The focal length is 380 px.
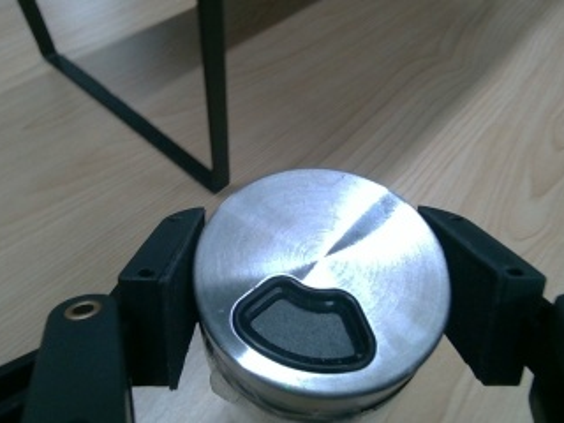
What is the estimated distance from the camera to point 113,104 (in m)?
0.393

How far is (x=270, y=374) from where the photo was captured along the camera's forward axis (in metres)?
0.070

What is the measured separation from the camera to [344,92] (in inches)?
17.89

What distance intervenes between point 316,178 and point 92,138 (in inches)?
13.35

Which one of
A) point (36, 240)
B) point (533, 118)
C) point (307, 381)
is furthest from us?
point (533, 118)

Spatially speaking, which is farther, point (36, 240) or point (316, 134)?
point (316, 134)

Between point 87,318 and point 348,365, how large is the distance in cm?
4.7

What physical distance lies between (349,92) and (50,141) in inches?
12.83

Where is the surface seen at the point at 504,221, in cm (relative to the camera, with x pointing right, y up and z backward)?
(20.6, -0.9, -36.0)

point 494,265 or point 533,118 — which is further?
point 533,118

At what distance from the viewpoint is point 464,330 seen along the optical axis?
0.274 feet

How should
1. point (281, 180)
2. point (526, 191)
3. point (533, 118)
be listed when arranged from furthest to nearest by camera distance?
point (533, 118), point (526, 191), point (281, 180)

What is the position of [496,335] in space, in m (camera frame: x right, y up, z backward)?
(0.041, -0.024, -0.075)

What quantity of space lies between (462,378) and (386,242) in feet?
0.774

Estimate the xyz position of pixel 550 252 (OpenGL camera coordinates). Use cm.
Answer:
(23.6, -3.7, -34.2)

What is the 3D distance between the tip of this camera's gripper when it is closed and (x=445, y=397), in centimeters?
21.5

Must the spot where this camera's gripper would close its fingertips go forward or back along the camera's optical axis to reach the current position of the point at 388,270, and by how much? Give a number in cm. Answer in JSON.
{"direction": "back", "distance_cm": 3.1}

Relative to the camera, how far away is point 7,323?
256 mm

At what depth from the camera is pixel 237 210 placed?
9.1 cm

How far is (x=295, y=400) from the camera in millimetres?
71

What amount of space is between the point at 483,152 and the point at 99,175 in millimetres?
388

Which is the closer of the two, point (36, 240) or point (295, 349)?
point (295, 349)

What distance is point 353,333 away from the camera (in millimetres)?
75

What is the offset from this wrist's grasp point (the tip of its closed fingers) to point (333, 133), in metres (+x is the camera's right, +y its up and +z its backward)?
(0.049, 0.091, -0.295)

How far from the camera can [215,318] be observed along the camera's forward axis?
0.247ft

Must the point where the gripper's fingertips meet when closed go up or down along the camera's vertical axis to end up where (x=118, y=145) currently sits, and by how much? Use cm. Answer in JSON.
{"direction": "up", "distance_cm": 7.2}

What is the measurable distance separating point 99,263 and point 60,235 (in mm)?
44
